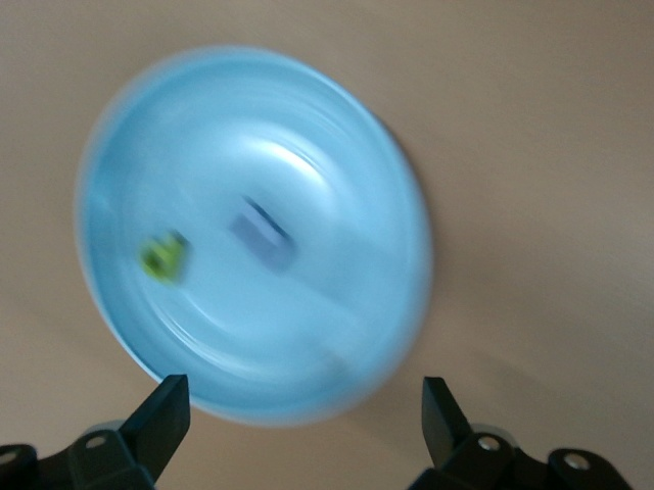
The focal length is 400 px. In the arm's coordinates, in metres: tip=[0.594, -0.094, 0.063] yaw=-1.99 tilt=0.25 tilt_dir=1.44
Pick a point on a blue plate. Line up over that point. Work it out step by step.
Blue plate: at (255, 247)
Going straight down, the gripper lands at: (337, 343)
Offset right in the image ≈ -0.048 m
Offset up in the image ≈ 0.053 m
Image right, in the arm's axes = (cos(yaw), sin(yaw)) = (cos(-1.99), sin(-1.99)) = (-0.407, -0.913)
Image up, in the arm's axes = (-sin(yaw), cos(yaw)) = (0.913, -0.407)
Move = offset right * image right + offset up * image up = -0.048 * (-0.407, -0.913) + 0.053 * (0.913, -0.407) = (0.068, 0.022) m
Target = tip + move = (0.594, -0.094) + (0.068, 0.022) = (0.662, -0.072) m
Distance to move = sqrt(0.068^2 + 0.022^2) = 0.071 m
Lined up already (within 0.02 m)? 0.071 >= 0.02, so no
